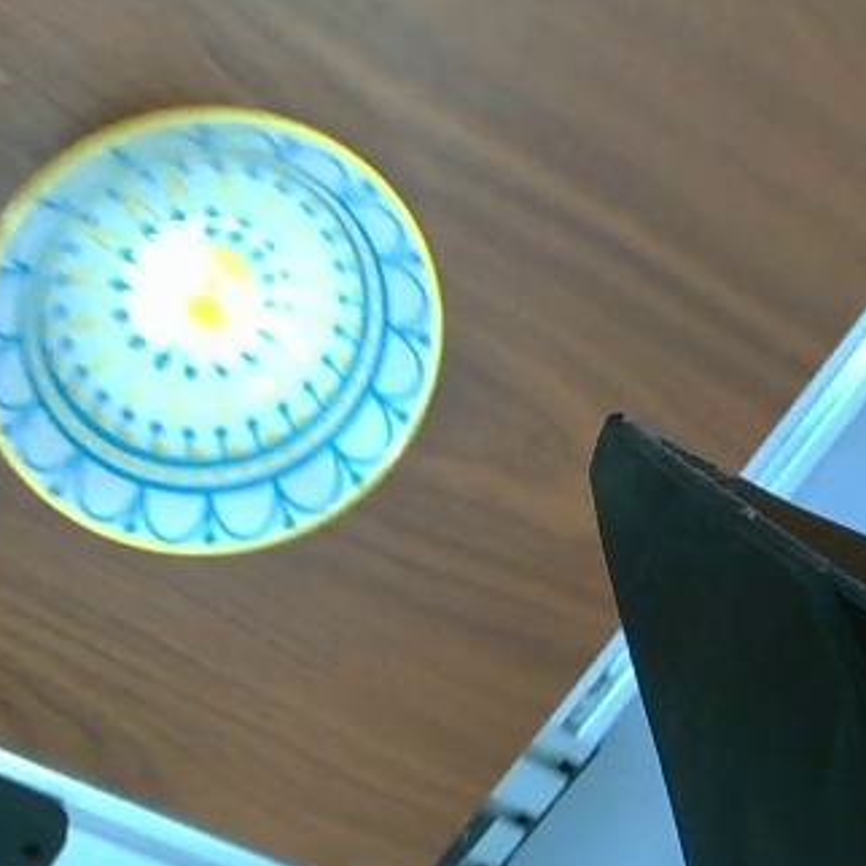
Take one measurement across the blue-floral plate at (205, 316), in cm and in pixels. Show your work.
Real size: about 12.2 cm
Edge pixels: (204, 108), (204, 552)
Size in pixels = 552 - 108 = 444 px
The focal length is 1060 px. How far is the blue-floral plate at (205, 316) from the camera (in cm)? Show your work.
Distance = focal length * real size / size in pixels = 1060 * 12.2 / 444 = 29.1 cm
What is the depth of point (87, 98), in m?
0.305
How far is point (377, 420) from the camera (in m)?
0.295
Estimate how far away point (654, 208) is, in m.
0.336
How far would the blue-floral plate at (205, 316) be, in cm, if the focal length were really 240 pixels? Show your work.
Distance = focal length * real size / size in pixels = 240 * 12.2 / 444 = 6.6 cm
